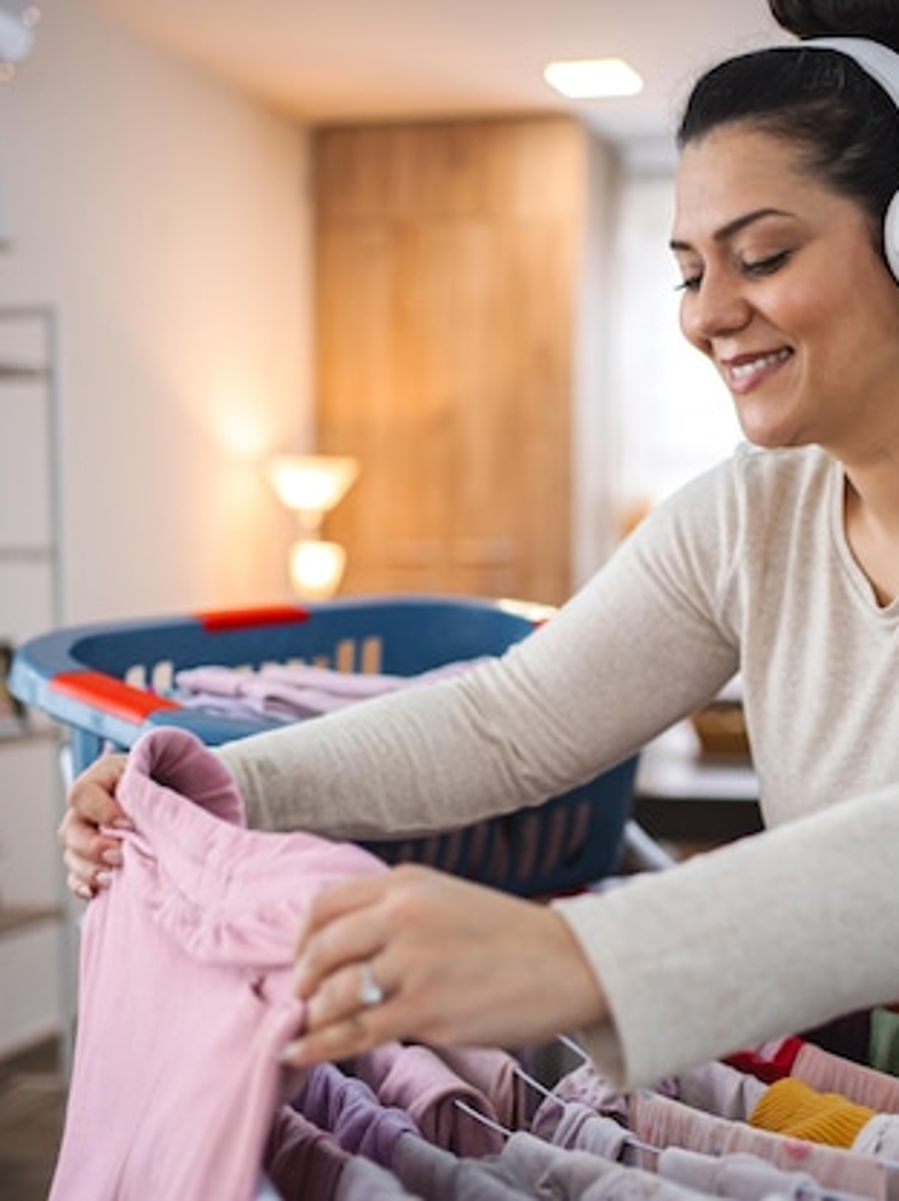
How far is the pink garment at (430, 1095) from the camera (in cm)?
102.0
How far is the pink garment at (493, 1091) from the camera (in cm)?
106.1
